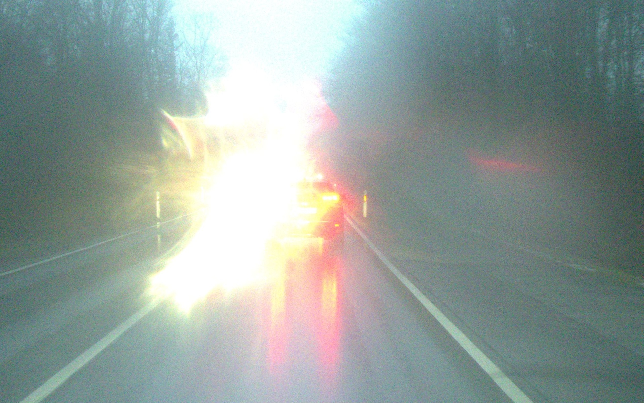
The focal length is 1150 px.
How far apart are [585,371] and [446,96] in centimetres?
5231

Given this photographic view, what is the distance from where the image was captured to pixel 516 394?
840 centimetres

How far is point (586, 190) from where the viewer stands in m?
38.9

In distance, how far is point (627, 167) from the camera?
3512cm

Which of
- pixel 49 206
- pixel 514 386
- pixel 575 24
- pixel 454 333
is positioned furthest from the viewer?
pixel 49 206

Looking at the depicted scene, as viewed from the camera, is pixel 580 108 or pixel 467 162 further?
pixel 467 162

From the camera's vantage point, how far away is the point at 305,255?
2402 centimetres

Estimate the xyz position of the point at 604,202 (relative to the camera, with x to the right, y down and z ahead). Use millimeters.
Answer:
(8615, 133, 34772)

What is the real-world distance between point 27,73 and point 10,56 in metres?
0.96

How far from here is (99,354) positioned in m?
9.99

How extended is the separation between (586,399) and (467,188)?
178 feet

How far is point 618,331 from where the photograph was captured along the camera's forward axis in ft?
42.5

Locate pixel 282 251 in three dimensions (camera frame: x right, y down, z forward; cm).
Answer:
(-78, 112, 2406)

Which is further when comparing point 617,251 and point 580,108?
point 580,108

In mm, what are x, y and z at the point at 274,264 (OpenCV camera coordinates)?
(-939, 1385, 23892)

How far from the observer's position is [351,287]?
24.1 m

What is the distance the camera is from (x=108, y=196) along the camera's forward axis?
61190mm

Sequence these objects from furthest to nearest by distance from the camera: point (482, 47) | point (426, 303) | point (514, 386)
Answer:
point (482, 47) > point (426, 303) > point (514, 386)

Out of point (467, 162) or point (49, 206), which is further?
point (467, 162)

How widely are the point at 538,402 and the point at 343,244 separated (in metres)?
16.1

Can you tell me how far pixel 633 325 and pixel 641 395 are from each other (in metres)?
5.14

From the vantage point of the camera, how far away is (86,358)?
383 inches

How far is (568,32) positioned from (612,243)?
6.82m
